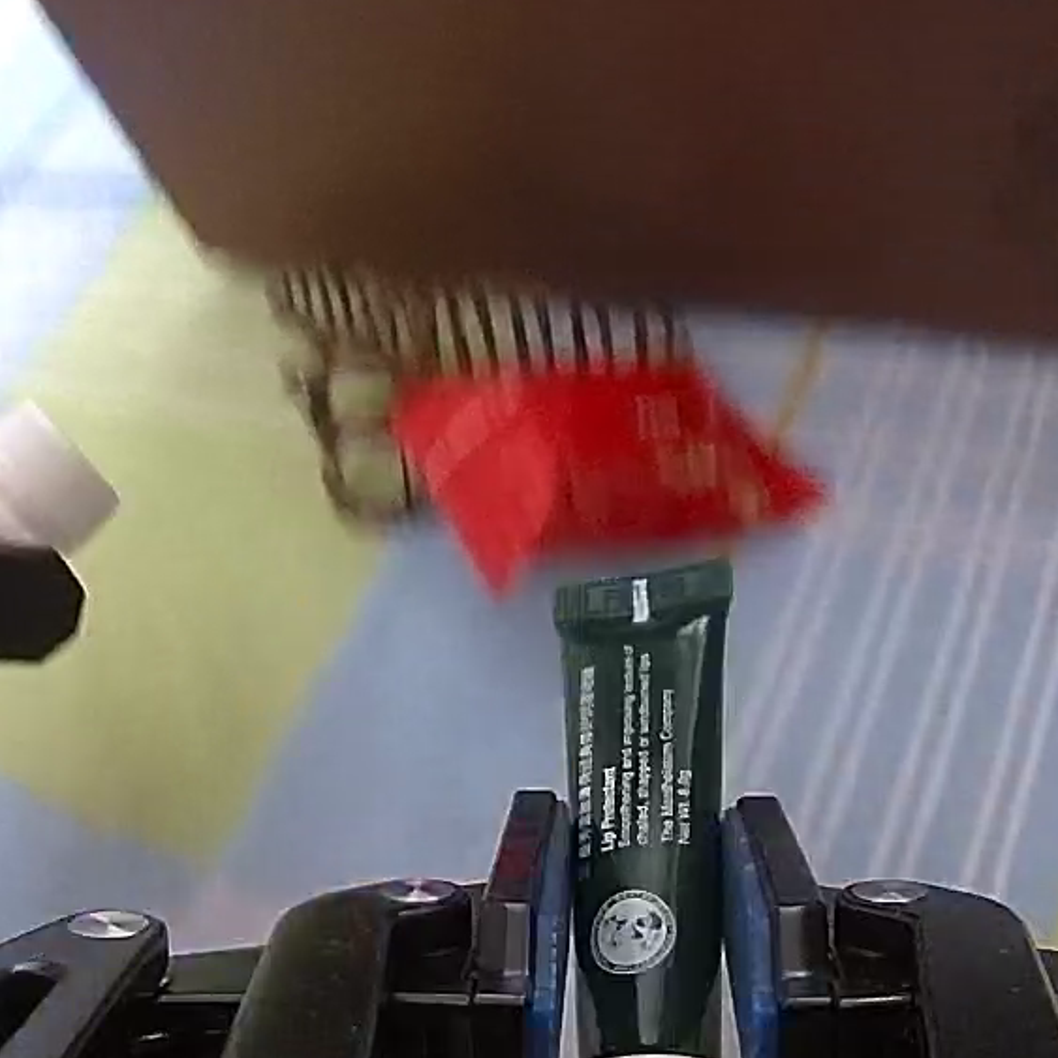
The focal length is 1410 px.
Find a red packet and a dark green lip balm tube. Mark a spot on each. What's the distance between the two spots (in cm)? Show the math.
Red packet: at (527, 461), depth ≈ 23.4 cm
Dark green lip balm tube: at (641, 639), depth ≈ 13.2 cm
Offset across the image ≈ 2.7 cm
Depth offset = 23.4 - 13.2 = 10.2 cm
Distance = √(offset across the image² + depth offset²) = √(2.7² + 10.2²) = 10.6 cm
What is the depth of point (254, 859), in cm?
24.1
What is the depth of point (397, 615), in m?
0.267
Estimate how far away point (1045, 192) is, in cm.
22.0
